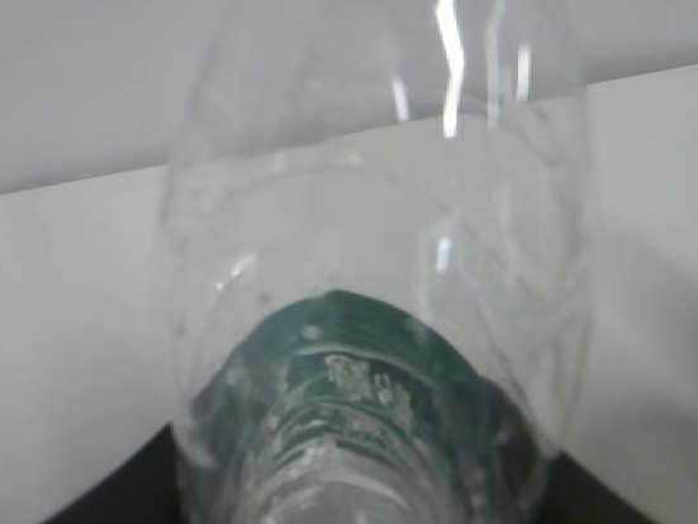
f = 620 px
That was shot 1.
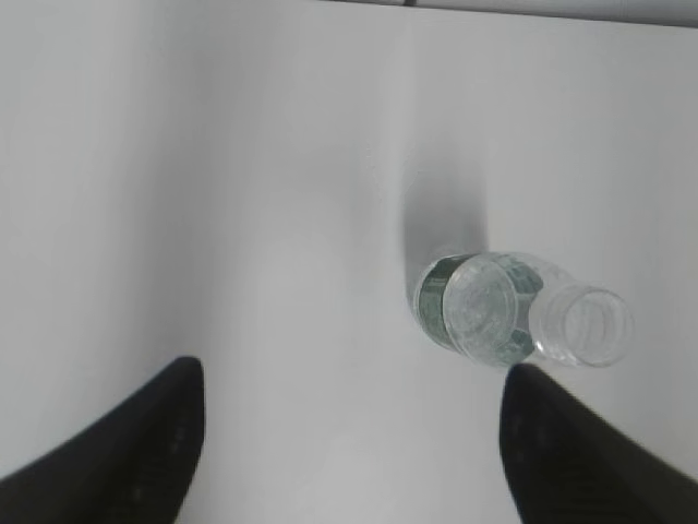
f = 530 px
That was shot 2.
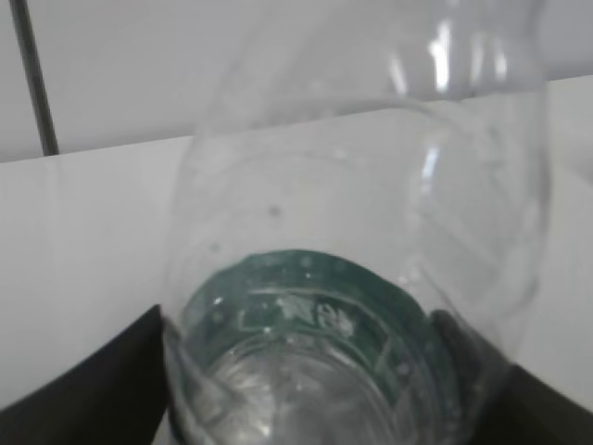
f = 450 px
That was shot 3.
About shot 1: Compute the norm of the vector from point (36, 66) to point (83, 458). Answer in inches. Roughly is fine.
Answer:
7 inches.
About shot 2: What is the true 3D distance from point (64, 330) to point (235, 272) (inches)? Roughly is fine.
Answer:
5 inches.
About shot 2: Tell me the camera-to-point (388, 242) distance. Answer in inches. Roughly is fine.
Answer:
15 inches.
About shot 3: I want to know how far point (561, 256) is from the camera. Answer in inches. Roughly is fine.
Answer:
10 inches.
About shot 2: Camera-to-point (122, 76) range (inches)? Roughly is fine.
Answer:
15 inches.
